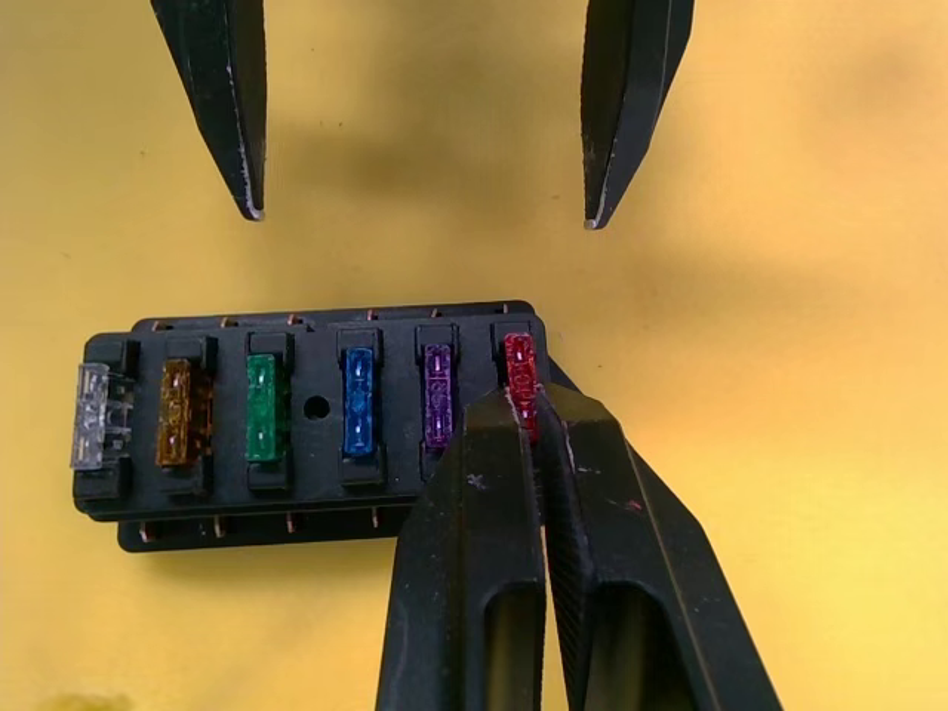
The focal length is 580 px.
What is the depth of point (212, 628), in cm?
12.9
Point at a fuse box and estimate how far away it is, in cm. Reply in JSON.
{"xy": [248, 428], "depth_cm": 11.1}
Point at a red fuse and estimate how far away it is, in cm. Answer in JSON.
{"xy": [519, 344], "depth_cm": 11.2}
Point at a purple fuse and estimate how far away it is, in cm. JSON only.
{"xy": [439, 408], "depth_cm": 11.3}
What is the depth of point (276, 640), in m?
0.13
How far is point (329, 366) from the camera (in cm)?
11.9
